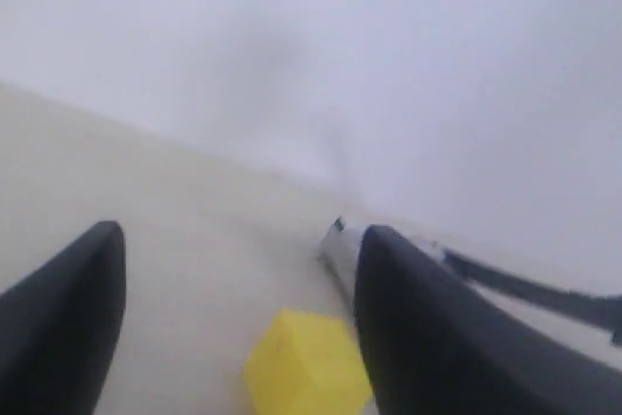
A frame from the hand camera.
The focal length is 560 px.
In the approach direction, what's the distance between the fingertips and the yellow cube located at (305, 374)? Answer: 189 millimeters
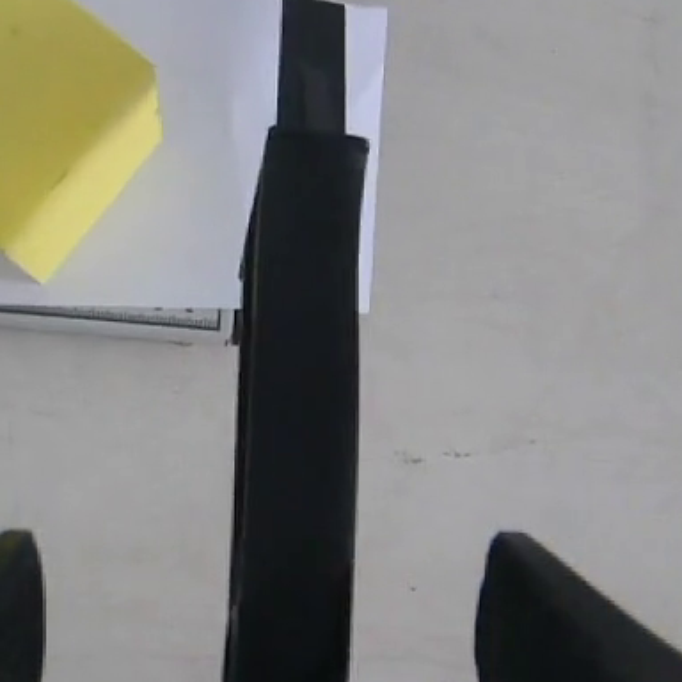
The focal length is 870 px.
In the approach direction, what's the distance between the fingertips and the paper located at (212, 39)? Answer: 196 millimeters
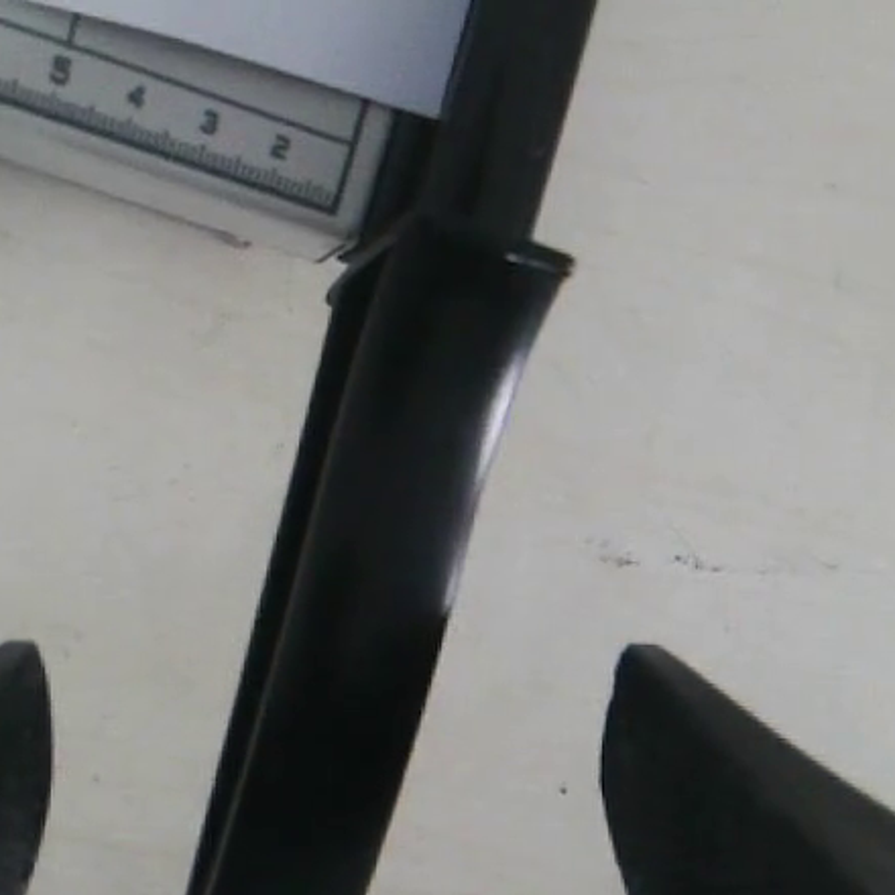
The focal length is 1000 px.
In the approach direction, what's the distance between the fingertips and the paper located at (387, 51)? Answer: 46 millimeters
